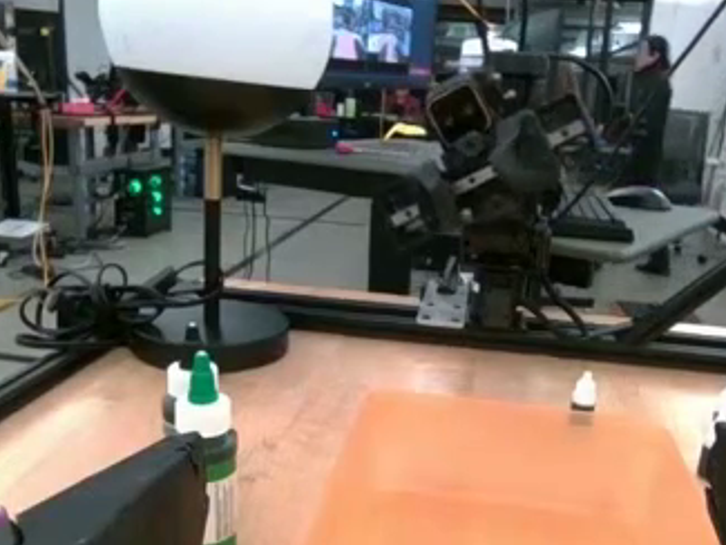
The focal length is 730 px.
Query: Measure how far the surface at column 295, row 52 and the surface at column 121, row 48 are from each other. Reply in plain English.
Result: The actual distance between the surface at column 295, row 52 and the surface at column 121, row 48 is close to 0.136 m.
Query: Measure how far the surface at column 287, row 260 and the surface at column 430, row 18 are from each other. Reply in plain English.
Result: The actual distance between the surface at column 287, row 260 and the surface at column 430, row 18 is close to 2.068 m.
Query: Measure how far the surface at column 333, row 398 and the surface at column 392, row 166 are from each other. Reply in plain English.
Result: The actual distance between the surface at column 333, row 398 and the surface at column 392, row 166 is close to 0.661 m.
Query: Work out how far the surface at column 287, row 260 is from the camera's viewpoint. Reply in plain English.
Result: The depth of the surface at column 287, row 260 is 3.657 m.
